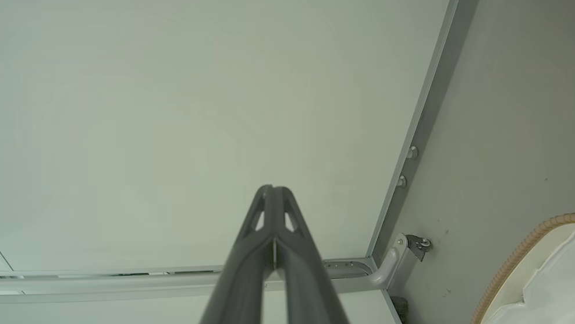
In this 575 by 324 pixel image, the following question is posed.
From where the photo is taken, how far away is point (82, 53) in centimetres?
53.3

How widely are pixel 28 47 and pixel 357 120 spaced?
713 mm

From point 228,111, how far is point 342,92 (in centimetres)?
26.4

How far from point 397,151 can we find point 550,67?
1.145 ft

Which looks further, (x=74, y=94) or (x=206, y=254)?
(x=206, y=254)

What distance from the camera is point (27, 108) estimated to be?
0.559m

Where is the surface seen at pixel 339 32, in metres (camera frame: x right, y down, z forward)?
(0.106, -0.264, 0.601)

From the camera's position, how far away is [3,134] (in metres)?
0.575

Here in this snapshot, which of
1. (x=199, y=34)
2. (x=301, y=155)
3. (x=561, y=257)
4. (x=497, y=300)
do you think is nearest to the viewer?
(x=561, y=257)

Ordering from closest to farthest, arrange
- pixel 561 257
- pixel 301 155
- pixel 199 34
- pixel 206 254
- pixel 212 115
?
pixel 561 257 → pixel 199 34 → pixel 212 115 → pixel 301 155 → pixel 206 254

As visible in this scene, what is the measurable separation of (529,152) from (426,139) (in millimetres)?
288

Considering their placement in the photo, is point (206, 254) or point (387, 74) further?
point (206, 254)

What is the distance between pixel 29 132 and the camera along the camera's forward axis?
58.5 centimetres

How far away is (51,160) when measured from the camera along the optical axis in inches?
24.64

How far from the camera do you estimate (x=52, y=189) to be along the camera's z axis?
2.181 ft

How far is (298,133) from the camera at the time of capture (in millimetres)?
707

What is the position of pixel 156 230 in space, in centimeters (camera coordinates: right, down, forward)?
(-37.5, 19.8, 78.7)

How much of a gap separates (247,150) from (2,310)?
0.796 meters

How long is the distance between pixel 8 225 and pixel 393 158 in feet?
3.462

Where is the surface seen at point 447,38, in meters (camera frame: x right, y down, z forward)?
(0.361, -0.278, 0.673)

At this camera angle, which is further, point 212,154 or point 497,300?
point 212,154

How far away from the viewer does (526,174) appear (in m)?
0.519

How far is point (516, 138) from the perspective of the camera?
0.541 m
